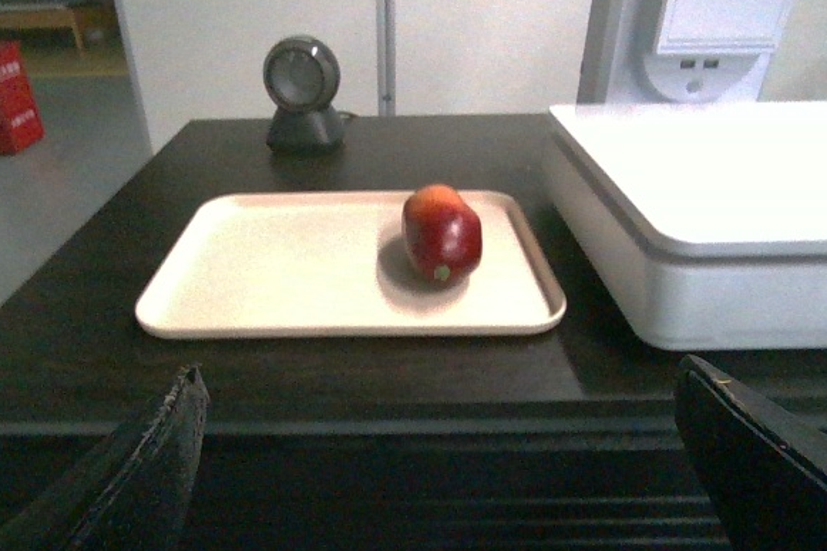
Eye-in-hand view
How wide must the gripper open to fit around the dark red mango?

about 5.7 cm

Please compare the beige tray and the round barcode scanner and say which is nearer to the camera.

the beige tray

Not the length, the width: how wide is the round barcode scanner?

about 8.2 cm

Where along the depth axis is the dark red mango, counting from the camera?

about 41.1 cm

Give me the longest visible dimension of the round barcode scanner.

about 13.5 cm

